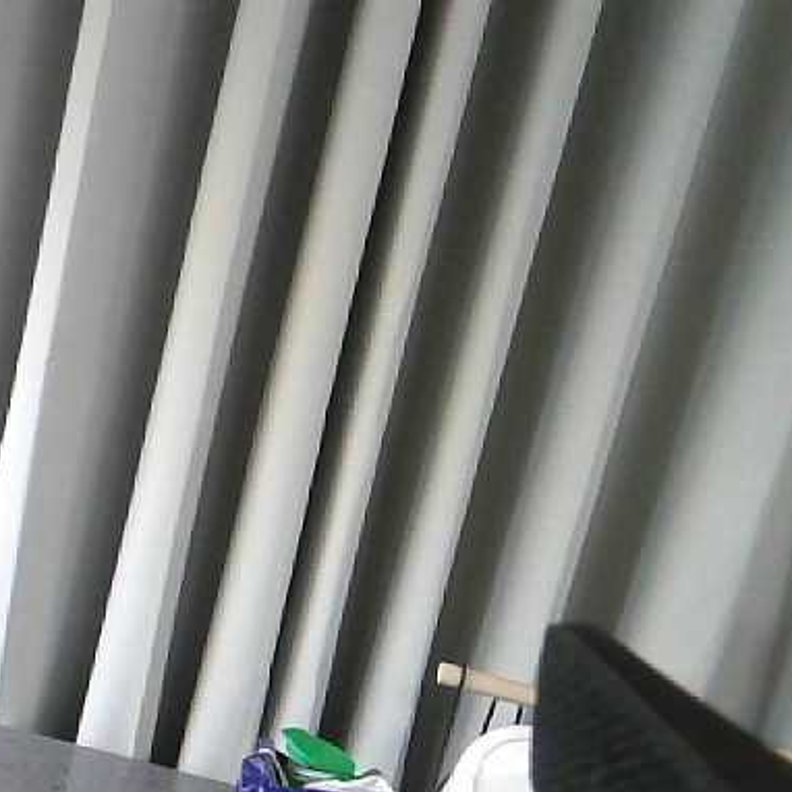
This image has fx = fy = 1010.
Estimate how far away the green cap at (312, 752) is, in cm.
41.7
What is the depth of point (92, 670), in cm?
83.2
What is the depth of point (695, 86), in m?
0.68
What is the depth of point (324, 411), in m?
0.75
